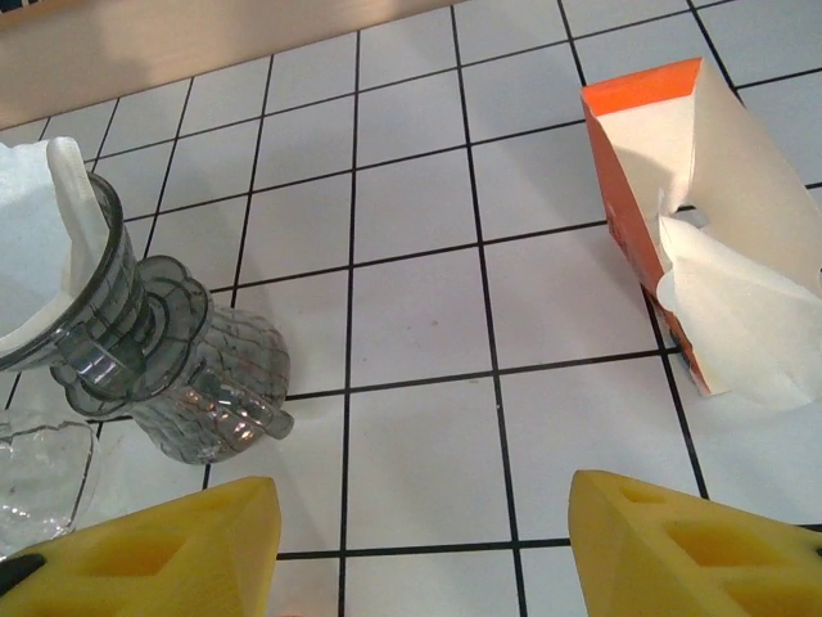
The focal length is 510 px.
Annotating this image, I draw a line starting at the gripper and ending at the filter at [32, 244]. Does it head left or right? Answer: left
Suppose a haze effect is added that grows stronger toward the bottom of the picture; which of the filter at [32, 244] or the dripper at [180, 373] looks hazier? Answer: the dripper
Which direction of camera yaw, left or right, would take the dripper at [180, 373] farther from the middle of the image? Answer: right
